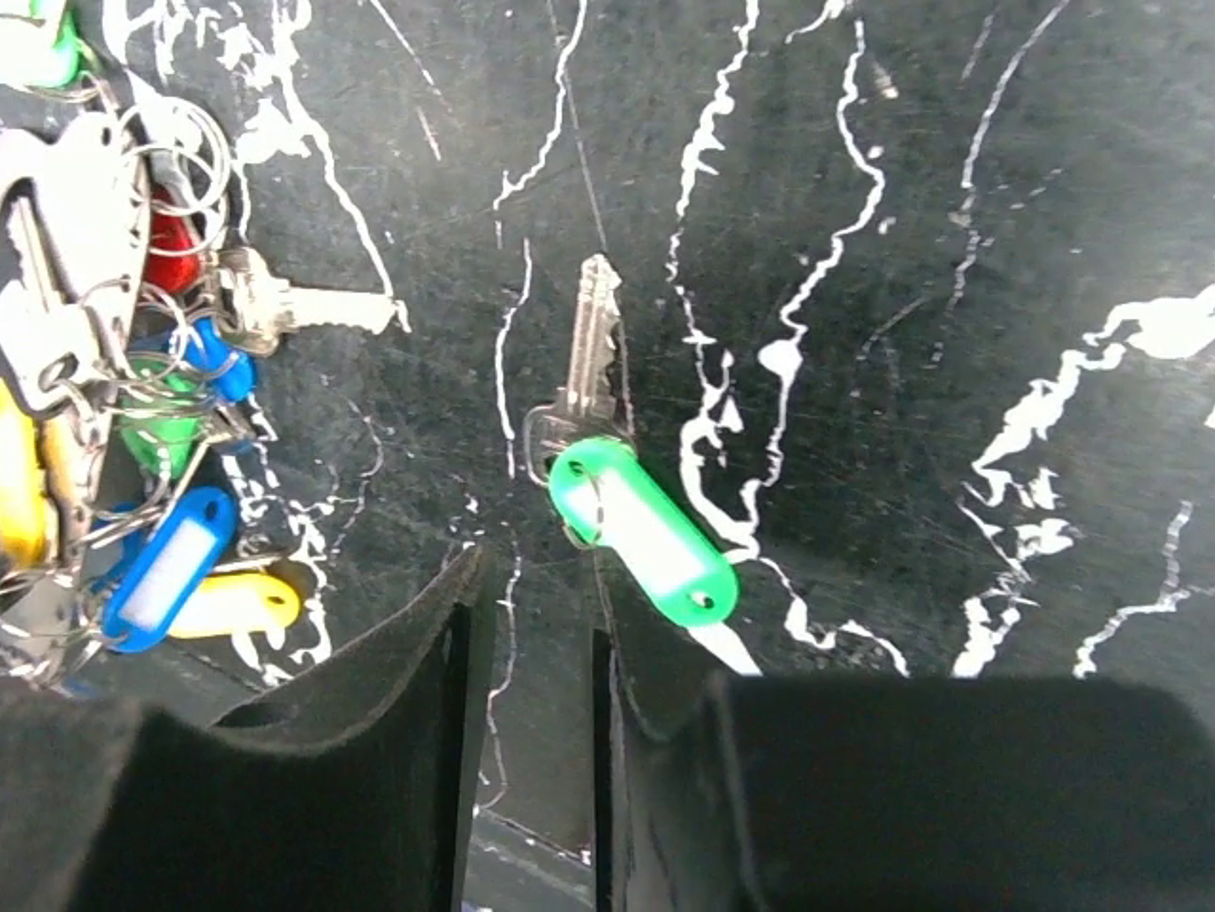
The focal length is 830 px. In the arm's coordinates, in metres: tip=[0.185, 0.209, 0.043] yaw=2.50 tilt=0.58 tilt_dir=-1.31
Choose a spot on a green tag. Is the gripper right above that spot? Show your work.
Green tag: pixel (623, 517)
Where the gripper would land: (592, 495)
Offset right in the picture ≈ 0.007 m
Offset up in the picture ≈ -0.002 m
Picture right, in the arm's axes = (cos(yaw), sin(yaw)) = (cos(2.50), sin(2.50)) = (-0.801, 0.598)
Picture up, in the arm's axes = (-sin(yaw), cos(yaw)) = (-0.598, -0.801)
Move = offset right · picture right + offset up · picture up = 0.007 · (-0.801, 0.598) + (-0.002) · (-0.598, -0.801) = (-0.004, 0.006) m
New position = tip + move = (0.185, 0.209) + (-0.004, 0.006) = (0.181, 0.215) m
Length of the move = √((-0.004)² + 0.006²) = 0.007 m
Lined up (within 0.02 m)? 0.007 < 0.02, so yes
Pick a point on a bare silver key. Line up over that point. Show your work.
Bare silver key: pixel (578, 417)
Where the gripper would land: (592, 495)
Offset right in the picture ≈ -0.006 m
Offset up in the picture ≈ 0.014 m
Picture right, in the arm's axes = (cos(yaw), sin(yaw)) = (cos(2.50), sin(2.50)) = (-0.801, 0.598)
Picture up, in the arm's axes = (-sin(yaw), cos(yaw)) = (-0.598, -0.801)
Move = offset right · picture right + offset up · picture up = -0.006 · (-0.801, 0.598) + 0.014 · (-0.598, -0.801) = (-0.004, -0.015) m
New position = tip + move = (0.185, 0.209) + (-0.004, -0.015) = (0.181, 0.194) m
Length of the move = √((-0.004)² + (-0.015)²) = 0.016 m
Lined up to begin with (within 0.02 m)? 0.016 < 0.02, so yes
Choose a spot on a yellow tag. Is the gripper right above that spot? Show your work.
Yellow tag: pixel (23, 517)
Where the gripper would land: (592, 495)
Offset right in the picture ≈ -0.138 m
Offset up in the picture ≈ -0.023 m
Picture right, in the arm's axes = (cos(yaw), sin(yaw)) = (cos(2.50), sin(2.50)) = (-0.801, 0.598)
Picture up, in the arm's axes = (-sin(yaw), cos(yaw)) = (-0.598, -0.801)
Move = offset right · picture right + offset up · picture up = -0.138 · (-0.801, 0.598) + (-0.023) · (-0.598, -0.801) = (0.124, -0.064) m
New position = tip + move = (0.185, 0.209) + (0.124, -0.064) = (0.309, 0.145) m
Length of the move = √(0.124² + (-0.064)²) = 0.140 m
Lined up (within 0.02 m)? 0.140 ≥ 0.02, so no
